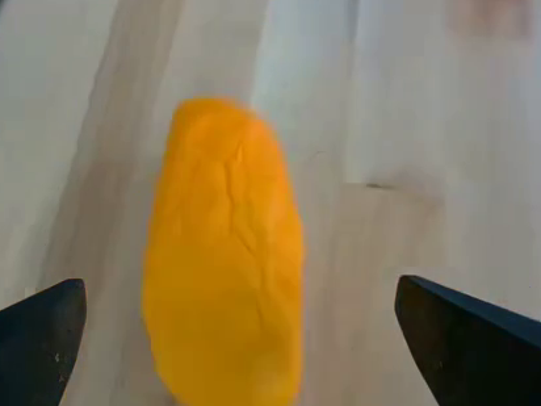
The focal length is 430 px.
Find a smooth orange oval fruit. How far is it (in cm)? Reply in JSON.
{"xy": [225, 262], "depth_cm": 12.4}
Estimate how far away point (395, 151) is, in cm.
18.9
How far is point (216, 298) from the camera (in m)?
0.123
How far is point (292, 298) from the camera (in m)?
0.126
